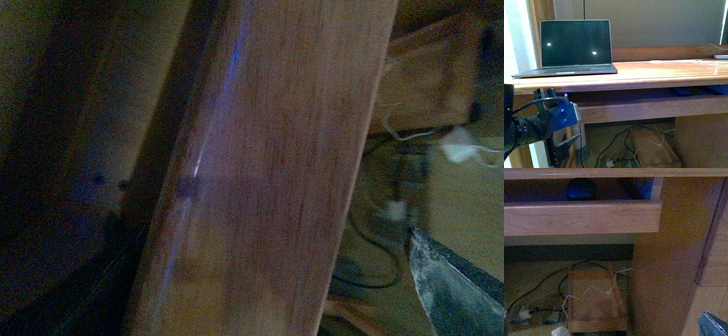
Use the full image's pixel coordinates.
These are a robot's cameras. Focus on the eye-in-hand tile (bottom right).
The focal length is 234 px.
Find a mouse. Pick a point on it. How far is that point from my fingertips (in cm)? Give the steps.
Where the fingertips would meet: at (600, 319), depth ≈ 10.0 cm
Mouse: at (581, 189), depth ≈ 35.2 cm
Ahead = object depth - fingertip depth = 35.2 - 10.0 = 25.2 cm
Right of the fingertips ≈ -0.9 cm
Down from the fingertips ≈ -14.1 cm
Total distance = sqrt(ahead^2 + right^2 + down^2) = sqrt(25.2^2 + (-0.9)^2 + (-14.1)^2) = 28.9 cm
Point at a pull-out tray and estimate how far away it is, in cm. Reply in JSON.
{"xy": [530, 218], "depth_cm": 34.3}
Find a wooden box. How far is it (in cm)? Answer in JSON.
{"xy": [595, 300], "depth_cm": 109.8}
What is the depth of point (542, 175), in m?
0.329
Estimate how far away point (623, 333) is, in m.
1.009
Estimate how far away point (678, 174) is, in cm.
31.1
